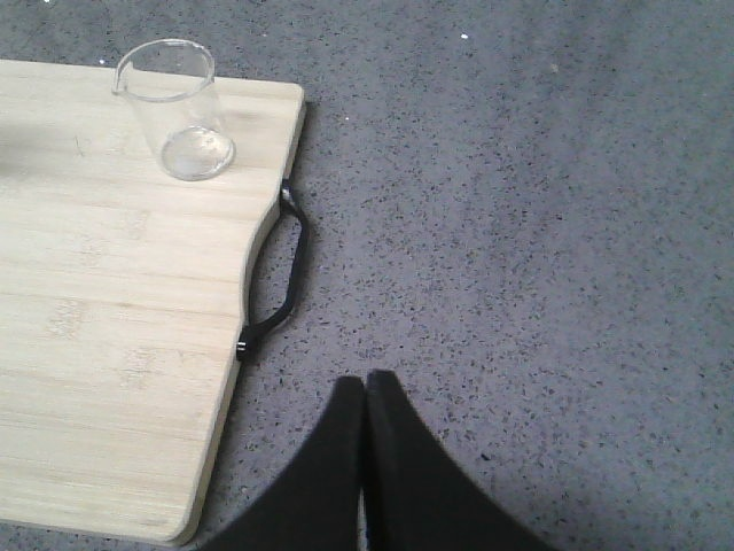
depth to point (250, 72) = 41cm
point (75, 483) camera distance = 23cm
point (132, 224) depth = 31cm
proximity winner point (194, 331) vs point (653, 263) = point (194, 331)
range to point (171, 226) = 31cm
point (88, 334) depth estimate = 27cm
